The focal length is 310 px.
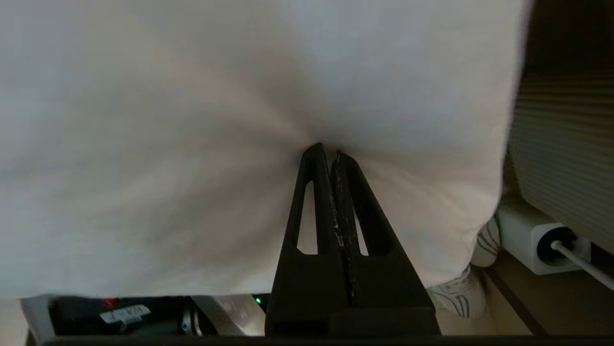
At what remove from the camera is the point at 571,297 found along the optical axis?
556mm

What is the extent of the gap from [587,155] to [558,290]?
1.030 feet

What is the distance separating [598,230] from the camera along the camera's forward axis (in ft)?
1.399

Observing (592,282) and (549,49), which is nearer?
(549,49)

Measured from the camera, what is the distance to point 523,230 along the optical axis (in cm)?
60.1

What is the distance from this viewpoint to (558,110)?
0.439 m

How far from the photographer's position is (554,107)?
0.444 m

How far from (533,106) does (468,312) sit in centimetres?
49.1

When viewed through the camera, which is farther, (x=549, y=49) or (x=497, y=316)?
(x=497, y=316)

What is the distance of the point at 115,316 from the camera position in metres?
0.574

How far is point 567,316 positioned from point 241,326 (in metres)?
0.570

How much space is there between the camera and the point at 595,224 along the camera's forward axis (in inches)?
16.88

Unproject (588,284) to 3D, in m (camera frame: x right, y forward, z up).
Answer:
(0.513, 0.561, -0.203)

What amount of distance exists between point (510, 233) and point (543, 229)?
0.073 metres

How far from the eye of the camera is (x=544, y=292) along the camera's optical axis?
586mm

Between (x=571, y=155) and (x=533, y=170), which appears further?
(x=533, y=170)

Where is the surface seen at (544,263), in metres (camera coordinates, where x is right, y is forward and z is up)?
(0.459, 0.595, -0.176)
